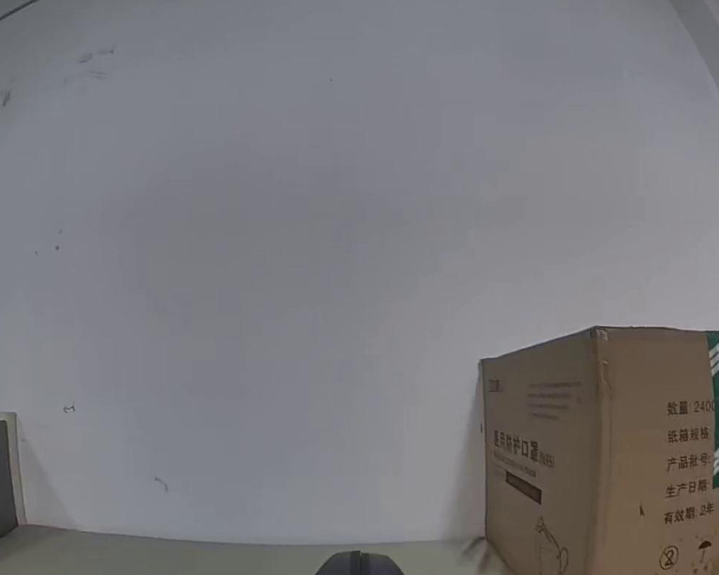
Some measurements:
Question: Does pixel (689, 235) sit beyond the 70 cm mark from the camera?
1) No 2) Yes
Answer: 2) Yes

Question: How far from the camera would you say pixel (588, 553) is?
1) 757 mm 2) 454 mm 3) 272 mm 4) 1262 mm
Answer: 2) 454 mm

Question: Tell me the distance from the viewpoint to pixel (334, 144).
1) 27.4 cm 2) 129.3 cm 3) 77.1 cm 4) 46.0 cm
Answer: 2) 129.3 cm

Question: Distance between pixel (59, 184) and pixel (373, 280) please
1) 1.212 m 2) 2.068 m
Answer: 1) 1.212 m

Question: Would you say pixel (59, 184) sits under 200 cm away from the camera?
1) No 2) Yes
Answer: 2) Yes

